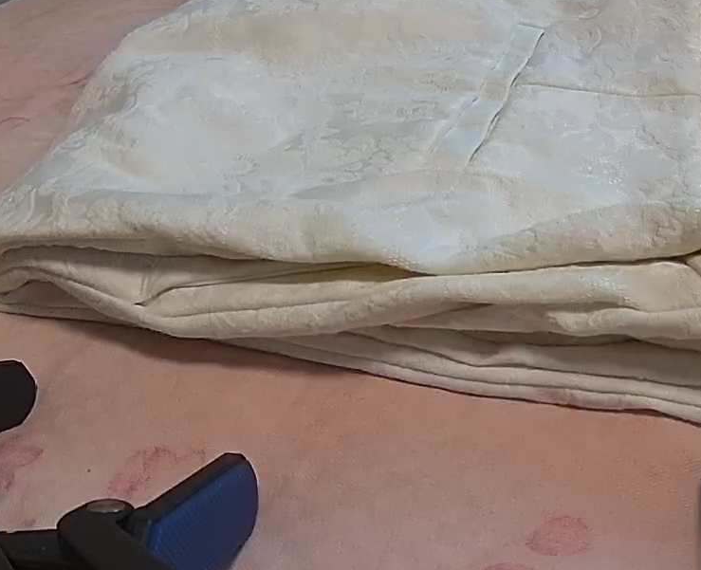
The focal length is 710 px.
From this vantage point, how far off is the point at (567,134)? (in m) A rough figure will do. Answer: I'd estimate 0.21 meters.
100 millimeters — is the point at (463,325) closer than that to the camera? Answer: nope
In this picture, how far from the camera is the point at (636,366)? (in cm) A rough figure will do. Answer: 15 centimeters or so.
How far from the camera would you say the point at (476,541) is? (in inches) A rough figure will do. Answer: Depth: 5 inches.
